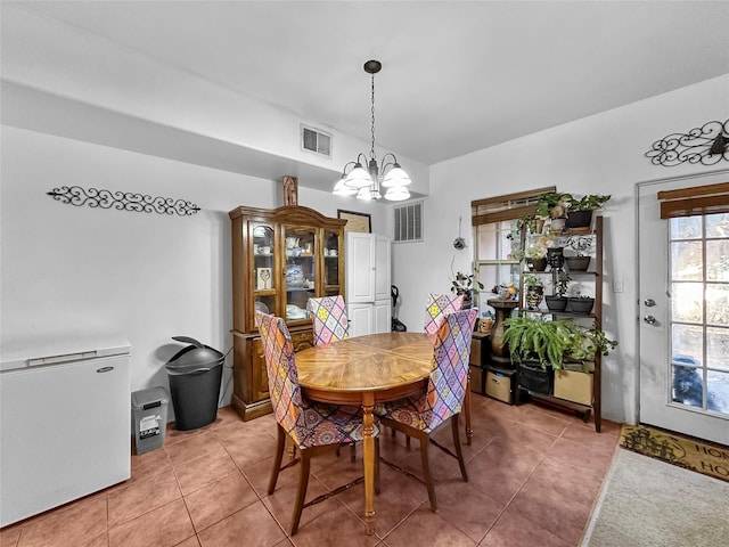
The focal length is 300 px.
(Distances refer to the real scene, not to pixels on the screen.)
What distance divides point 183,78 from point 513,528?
3.49 metres

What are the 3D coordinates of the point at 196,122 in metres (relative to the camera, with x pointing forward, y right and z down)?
(2.26, -1.25, -1.13)

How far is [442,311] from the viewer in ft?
9.25

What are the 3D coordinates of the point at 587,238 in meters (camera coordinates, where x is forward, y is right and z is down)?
(2.85, 2.10, -0.33)

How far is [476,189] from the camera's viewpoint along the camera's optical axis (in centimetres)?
368

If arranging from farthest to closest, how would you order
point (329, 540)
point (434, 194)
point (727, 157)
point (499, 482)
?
point (434, 194), point (727, 157), point (499, 482), point (329, 540)

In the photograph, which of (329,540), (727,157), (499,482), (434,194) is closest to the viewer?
(329,540)

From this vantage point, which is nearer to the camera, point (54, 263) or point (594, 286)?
point (54, 263)

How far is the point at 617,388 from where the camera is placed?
8.94ft

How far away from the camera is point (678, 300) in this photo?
8.25 feet

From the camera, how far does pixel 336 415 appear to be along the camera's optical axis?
5.74 feet

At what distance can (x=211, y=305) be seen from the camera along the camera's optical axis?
3.01 m

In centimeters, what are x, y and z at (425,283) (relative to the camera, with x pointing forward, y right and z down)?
(422, 85, 14)

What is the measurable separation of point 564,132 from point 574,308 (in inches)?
68.3

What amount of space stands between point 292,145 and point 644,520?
3498 mm

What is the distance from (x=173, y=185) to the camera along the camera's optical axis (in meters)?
2.78

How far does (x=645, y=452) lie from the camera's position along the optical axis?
2244 millimetres

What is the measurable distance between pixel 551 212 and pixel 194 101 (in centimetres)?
314

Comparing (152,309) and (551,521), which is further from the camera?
(152,309)

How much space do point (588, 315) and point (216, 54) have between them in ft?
11.8

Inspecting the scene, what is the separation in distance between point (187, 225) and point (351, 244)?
1733 millimetres

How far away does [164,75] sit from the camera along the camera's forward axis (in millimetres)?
2098

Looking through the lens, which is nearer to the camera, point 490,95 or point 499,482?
point 499,482
